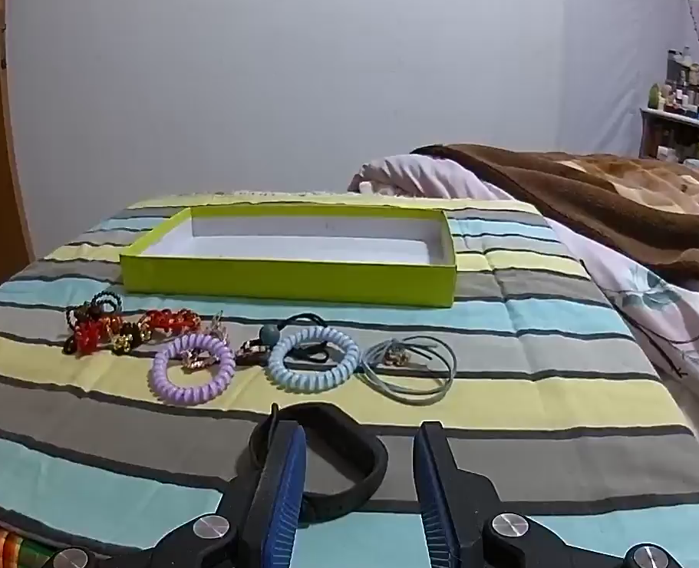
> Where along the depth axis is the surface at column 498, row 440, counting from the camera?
0.221 m
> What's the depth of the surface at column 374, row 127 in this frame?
1.592 m
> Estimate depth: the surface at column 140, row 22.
1.178 m
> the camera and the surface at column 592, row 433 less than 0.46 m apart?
Yes
